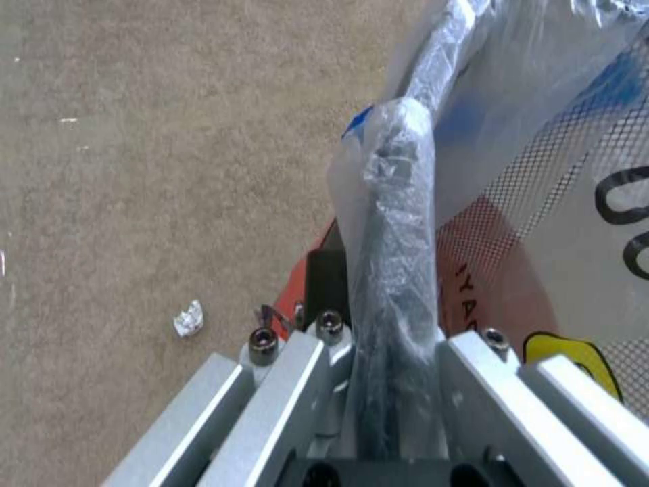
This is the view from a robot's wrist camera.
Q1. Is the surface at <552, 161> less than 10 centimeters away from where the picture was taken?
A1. no

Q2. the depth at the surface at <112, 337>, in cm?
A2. 35.7

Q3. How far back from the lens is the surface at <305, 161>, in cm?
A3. 49.2

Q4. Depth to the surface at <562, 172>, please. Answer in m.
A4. 0.181

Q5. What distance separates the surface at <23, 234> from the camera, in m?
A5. 0.375

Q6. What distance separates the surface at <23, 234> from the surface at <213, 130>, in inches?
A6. 9.4

